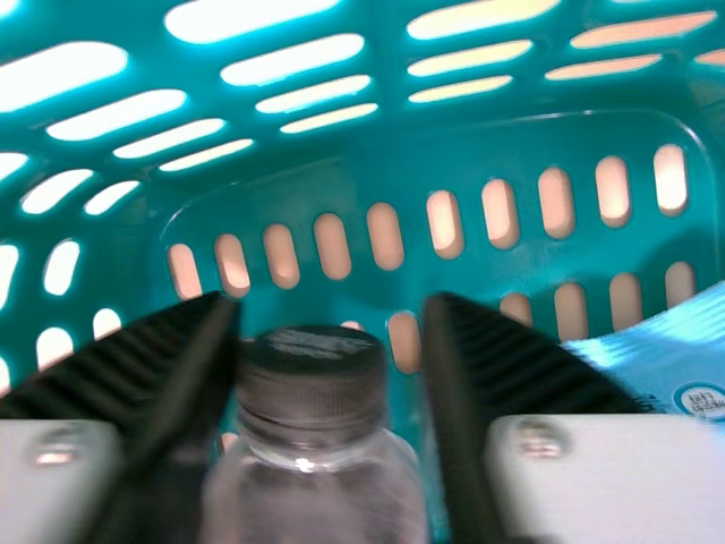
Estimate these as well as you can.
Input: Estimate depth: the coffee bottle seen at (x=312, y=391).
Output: About 9.8 cm from the camera.
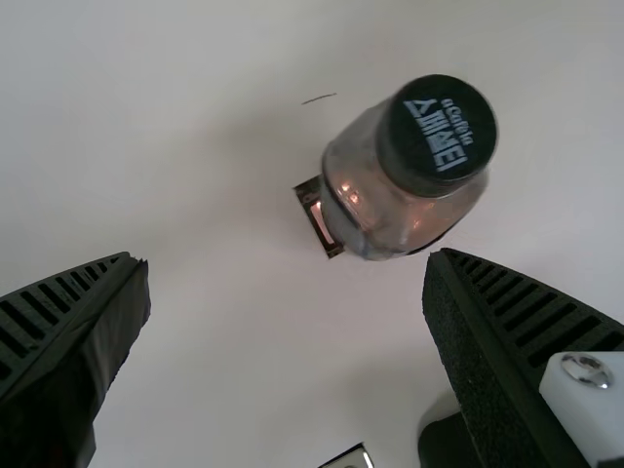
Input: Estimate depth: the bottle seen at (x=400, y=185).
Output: About 13.8 cm from the camera.
